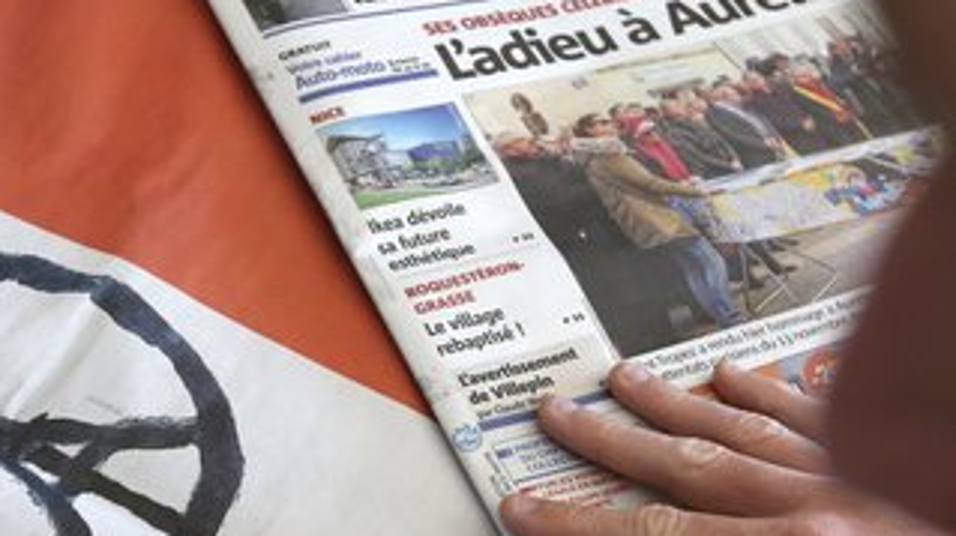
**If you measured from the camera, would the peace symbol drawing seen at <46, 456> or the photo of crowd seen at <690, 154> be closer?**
Going with the peace symbol drawing.

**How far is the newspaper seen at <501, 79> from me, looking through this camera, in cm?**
Maybe 93.6 cm.

